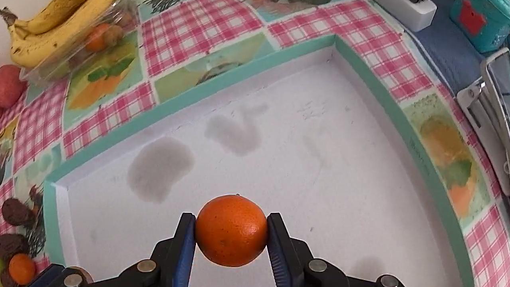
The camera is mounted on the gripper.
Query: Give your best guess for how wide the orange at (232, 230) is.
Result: 0.032 m
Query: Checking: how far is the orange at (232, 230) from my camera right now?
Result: It's 0.102 m away.
